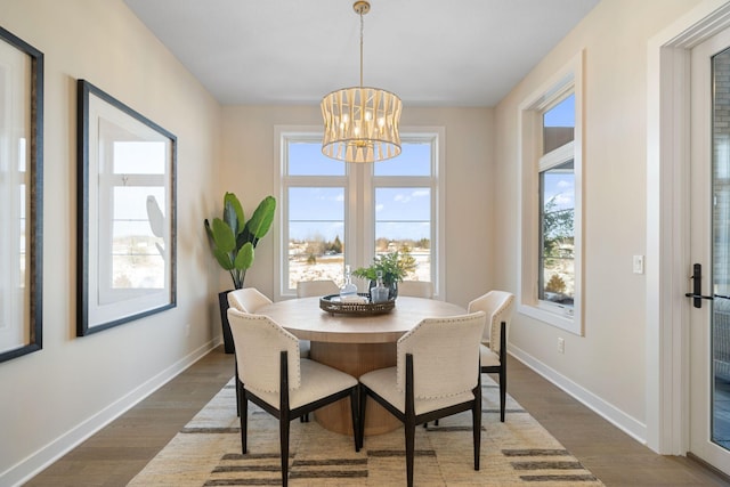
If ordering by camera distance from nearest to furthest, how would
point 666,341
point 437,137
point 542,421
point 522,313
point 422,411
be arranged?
point 422,411 → point 666,341 → point 542,421 → point 522,313 → point 437,137

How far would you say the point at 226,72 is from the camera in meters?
3.60

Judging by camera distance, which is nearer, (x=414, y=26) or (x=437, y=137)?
(x=414, y=26)

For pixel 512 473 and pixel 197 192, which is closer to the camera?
pixel 512 473

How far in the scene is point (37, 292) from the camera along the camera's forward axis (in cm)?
185

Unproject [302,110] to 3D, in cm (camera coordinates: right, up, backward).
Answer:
(-73, 156, -443)

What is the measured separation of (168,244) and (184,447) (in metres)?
1.66

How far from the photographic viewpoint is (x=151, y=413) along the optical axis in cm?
254

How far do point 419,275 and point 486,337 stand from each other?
1036mm

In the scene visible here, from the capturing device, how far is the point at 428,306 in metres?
2.60

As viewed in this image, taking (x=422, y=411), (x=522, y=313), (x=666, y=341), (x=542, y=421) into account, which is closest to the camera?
(x=422, y=411)

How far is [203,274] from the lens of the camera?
3904mm

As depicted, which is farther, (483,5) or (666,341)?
(483,5)

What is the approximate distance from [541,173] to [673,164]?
65.5 inches

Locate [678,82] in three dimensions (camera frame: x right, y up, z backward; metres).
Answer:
(1.70, 0.87, -2.05)

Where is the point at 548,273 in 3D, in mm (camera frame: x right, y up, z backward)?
(1722, -279, -3559)

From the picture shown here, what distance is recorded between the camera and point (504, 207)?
13.7 ft

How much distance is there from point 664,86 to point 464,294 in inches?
112

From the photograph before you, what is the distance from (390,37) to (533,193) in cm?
200

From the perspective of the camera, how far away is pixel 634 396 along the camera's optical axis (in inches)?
89.2

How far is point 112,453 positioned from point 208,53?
3.02 metres

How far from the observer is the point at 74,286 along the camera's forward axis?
2.16 metres

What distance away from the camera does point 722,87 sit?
1.92 m
